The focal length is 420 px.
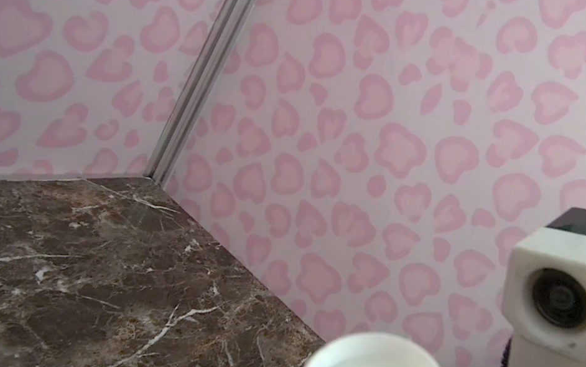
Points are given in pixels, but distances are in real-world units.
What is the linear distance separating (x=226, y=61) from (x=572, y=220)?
2.534 feet

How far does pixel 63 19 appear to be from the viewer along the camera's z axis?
617mm

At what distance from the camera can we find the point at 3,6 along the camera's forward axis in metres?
0.563

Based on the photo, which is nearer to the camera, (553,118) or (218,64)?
(553,118)

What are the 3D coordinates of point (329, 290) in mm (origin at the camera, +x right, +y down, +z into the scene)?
(69, 183, 752)

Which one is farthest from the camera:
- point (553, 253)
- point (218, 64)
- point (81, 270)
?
point (218, 64)

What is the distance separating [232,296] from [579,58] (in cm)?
62.0

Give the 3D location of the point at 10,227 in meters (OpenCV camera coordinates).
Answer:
(-0.327, 0.052, 0.567)

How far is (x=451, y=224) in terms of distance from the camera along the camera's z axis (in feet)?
2.133

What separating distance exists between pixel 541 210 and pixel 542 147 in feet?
0.294

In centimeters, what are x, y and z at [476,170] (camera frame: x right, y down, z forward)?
(29.5, -2.0, 63.1)

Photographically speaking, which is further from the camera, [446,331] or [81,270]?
[446,331]

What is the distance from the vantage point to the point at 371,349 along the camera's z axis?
69mm

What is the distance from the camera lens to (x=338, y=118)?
2.423 feet

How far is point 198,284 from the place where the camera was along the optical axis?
65.2cm

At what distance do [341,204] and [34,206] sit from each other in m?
0.435

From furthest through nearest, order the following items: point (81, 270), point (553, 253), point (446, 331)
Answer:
point (446, 331) → point (81, 270) → point (553, 253)

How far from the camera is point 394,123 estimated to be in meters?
0.693

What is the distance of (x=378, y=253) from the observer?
709mm

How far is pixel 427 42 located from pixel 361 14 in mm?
123

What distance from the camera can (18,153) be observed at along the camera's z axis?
67.5 cm

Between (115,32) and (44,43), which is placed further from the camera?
(115,32)

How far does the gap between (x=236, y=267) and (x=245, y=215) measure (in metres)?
0.122
